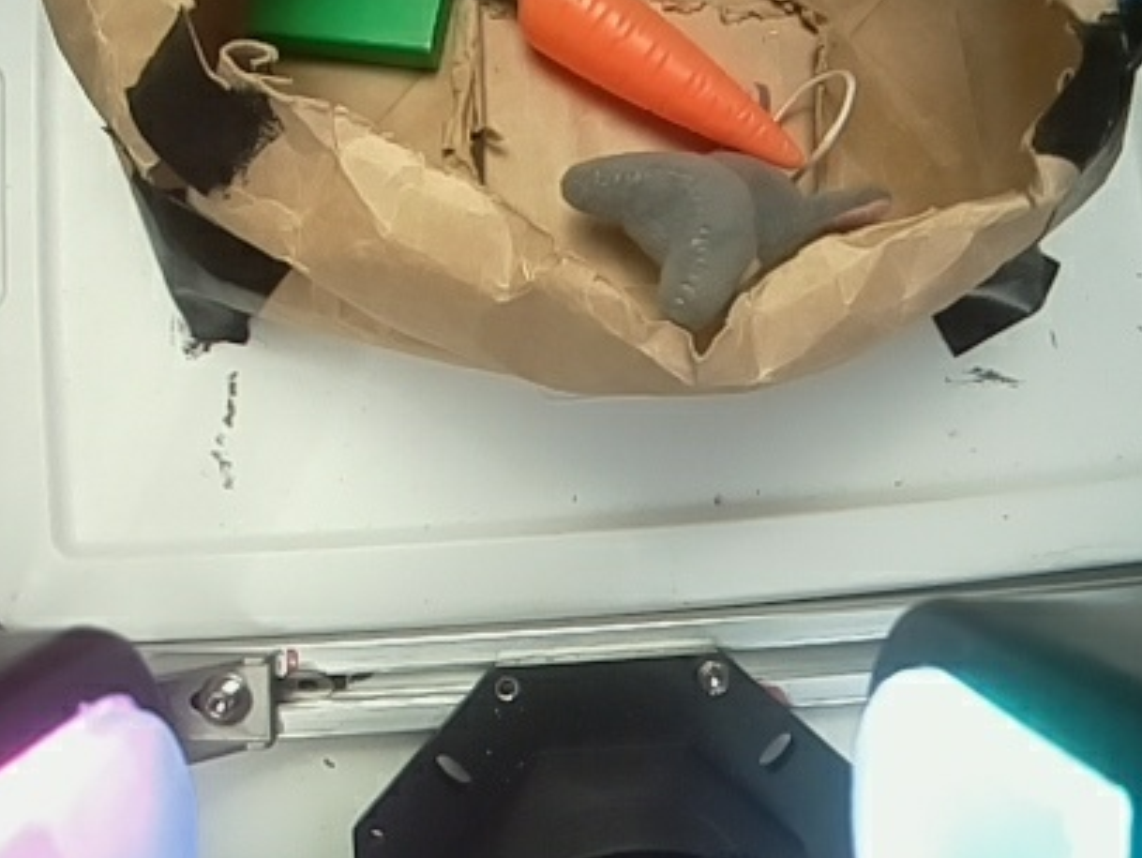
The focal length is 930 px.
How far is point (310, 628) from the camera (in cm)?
28.3
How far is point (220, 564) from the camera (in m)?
0.28
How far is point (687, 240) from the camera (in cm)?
23.8
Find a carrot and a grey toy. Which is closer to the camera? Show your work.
Carrot: at (580, 15), depth ≈ 26.8 cm
Grey toy: at (713, 218), depth ≈ 23.9 cm
Depths: 23.9 < 26.8
Answer: grey toy
